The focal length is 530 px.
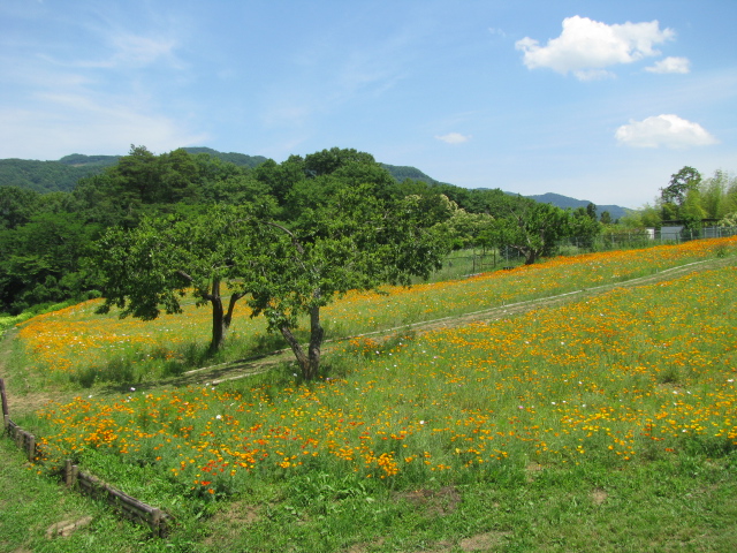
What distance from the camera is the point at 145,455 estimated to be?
9133 millimetres

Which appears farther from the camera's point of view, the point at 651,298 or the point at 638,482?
the point at 651,298

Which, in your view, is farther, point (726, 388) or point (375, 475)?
point (726, 388)

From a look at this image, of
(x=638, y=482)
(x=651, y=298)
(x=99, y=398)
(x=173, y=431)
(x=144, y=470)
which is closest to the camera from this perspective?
(x=638, y=482)

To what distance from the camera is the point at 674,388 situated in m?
10.6

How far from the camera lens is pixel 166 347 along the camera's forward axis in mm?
19641

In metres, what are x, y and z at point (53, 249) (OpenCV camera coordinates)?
(-37.43, -3.22, 62.72)

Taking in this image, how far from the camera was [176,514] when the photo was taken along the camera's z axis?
23.6 ft

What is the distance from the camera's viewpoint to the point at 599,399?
1005cm

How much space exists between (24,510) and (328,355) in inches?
337

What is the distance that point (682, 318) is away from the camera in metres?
14.7

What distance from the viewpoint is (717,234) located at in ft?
137

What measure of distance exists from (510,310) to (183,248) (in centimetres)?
1160

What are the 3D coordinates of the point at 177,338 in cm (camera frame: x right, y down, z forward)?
(-780, 252, 2161)

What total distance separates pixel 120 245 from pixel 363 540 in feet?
41.7

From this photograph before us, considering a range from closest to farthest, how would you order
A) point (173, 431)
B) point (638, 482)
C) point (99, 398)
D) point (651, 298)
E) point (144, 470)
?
point (638, 482) → point (144, 470) → point (173, 431) → point (99, 398) → point (651, 298)

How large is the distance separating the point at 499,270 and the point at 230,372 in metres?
27.4

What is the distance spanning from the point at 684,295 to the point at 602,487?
12854mm

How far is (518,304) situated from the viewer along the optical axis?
20.7 m

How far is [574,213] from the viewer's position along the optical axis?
48.0 meters

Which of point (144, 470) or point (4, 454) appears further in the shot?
point (4, 454)

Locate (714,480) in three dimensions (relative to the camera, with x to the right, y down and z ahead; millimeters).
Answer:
(4462, 2636, 6805)

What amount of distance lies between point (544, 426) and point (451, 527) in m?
3.25
